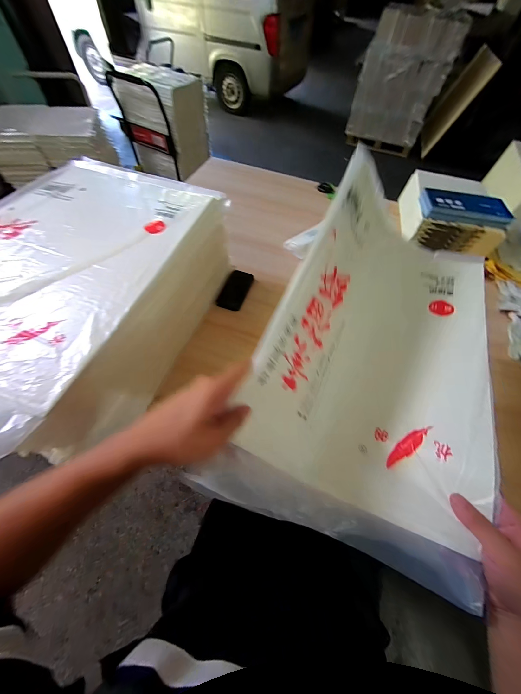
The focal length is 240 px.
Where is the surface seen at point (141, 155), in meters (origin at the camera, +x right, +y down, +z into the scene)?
(-0.960, -1.542, 1.927)

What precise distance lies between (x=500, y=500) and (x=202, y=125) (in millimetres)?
2522

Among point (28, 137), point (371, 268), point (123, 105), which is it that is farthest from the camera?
point (123, 105)

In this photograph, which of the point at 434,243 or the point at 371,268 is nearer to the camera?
the point at 371,268

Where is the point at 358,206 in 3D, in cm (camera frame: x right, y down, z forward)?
(17.0, -24.5, 41.6)

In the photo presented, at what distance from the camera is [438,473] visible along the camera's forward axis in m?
0.303

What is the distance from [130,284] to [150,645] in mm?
447

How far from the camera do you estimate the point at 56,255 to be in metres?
0.422

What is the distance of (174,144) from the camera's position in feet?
5.755

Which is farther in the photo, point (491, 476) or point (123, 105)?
point (123, 105)

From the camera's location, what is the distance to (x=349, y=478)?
34.2 cm

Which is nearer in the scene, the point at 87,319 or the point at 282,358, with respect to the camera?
the point at 282,358

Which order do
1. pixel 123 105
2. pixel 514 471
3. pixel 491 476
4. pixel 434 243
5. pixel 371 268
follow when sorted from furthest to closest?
pixel 123 105 > pixel 434 243 > pixel 514 471 > pixel 371 268 > pixel 491 476

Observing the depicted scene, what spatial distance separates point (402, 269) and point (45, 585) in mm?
1642

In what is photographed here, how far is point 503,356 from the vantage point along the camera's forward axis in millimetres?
697

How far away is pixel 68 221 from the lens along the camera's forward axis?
0.473m

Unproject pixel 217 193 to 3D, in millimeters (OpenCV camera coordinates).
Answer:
(-101, -357, 557)

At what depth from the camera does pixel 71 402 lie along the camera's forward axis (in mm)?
352

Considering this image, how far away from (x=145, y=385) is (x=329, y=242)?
0.432m

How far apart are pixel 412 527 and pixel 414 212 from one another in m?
0.971

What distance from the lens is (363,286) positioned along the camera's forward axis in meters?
0.449

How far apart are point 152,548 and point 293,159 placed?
9.038ft

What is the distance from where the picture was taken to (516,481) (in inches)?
22.77
